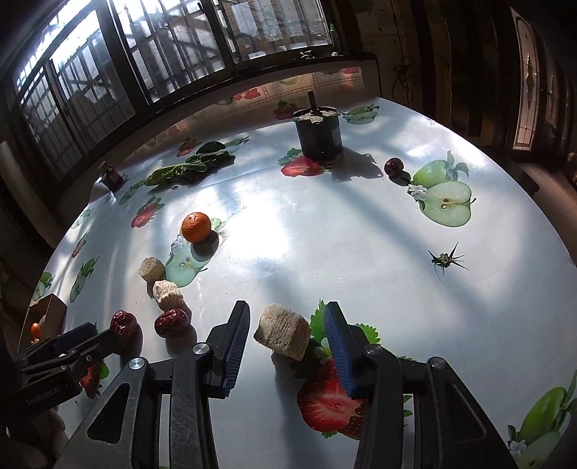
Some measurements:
Does the small pale cut cylinder chunk at (283, 331) measure less than 0.014 m from side to side?
Answer: no
Is the orange at (195, 228) or is the smaller red date at (171, 323) the farther one from the camera?
Answer: the orange
Can you tell how far the small pale cut cylinder chunk at (283, 331) is from the camera?
Answer: 0.11 m
Checking: how far is the orange at (195, 228) from the small pale cut cylinder chunk at (283, 331)?
Answer: 0.15 m
